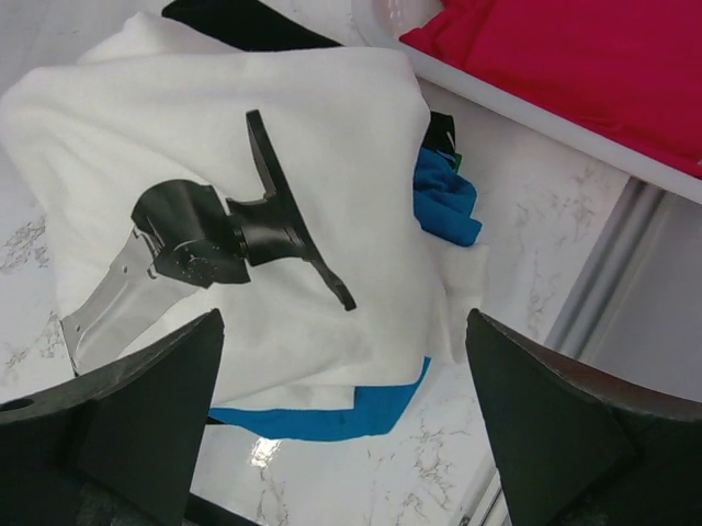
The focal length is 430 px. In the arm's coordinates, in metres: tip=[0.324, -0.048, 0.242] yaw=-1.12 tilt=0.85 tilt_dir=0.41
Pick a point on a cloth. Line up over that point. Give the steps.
Cloth: at (620, 73)
Spot straight below the gripper: (338, 298)
Offset right in the image ≈ 0.227 m
Offset up in the image ≈ 0.168 m
Image right, in the arm's axes = (cos(yaw), sin(yaw)) = (cos(-1.12), sin(-1.12)) = (0.436, -0.900)
Image up, in the arm's axes = (-sin(yaw), cos(yaw)) = (0.900, 0.436)
Move = offset right * image right + offset up * image up = 0.227 * (0.436, -0.900) + 0.168 * (0.900, 0.436) = (0.250, -0.131) m
Goal = tip + move = (0.324, -0.048) + (0.250, -0.131) = (0.574, -0.179) m
Distance to move = sqrt(0.250^2 + (-0.131)^2) = 0.282 m
Lined up to begin with (within 0.02 m)? 0.282 >= 0.02, so no
